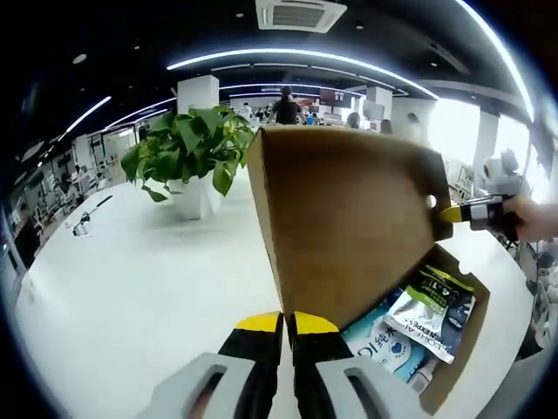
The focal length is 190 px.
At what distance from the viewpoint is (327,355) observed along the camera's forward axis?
0.061 metres

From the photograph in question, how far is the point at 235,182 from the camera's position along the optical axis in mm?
685

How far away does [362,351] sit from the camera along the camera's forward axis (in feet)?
0.541

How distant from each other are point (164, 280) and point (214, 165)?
0.901 ft

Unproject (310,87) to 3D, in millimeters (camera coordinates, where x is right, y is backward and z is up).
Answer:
(746, -4548, 4415)

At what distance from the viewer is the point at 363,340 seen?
17.5 centimetres

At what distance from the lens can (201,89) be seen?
3.549 m

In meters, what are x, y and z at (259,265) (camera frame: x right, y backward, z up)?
(-0.052, -0.334, -0.071)

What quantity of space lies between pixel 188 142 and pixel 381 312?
1.349 ft

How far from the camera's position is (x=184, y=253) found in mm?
352

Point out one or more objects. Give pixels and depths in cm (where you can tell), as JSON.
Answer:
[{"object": "big round white table", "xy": [132, 288]}, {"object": "brown cardboard shoe box lid", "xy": [349, 218]}, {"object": "potted green plant", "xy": [193, 166], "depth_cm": 34.4}]

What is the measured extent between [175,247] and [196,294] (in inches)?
6.10

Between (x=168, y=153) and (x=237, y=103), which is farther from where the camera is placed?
(x=237, y=103)

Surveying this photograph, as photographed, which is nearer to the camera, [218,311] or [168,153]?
[218,311]

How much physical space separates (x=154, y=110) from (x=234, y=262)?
629.5 centimetres

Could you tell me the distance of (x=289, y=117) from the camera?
224.9 centimetres

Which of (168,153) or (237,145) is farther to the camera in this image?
(237,145)

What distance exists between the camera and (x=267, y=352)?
6.5 centimetres
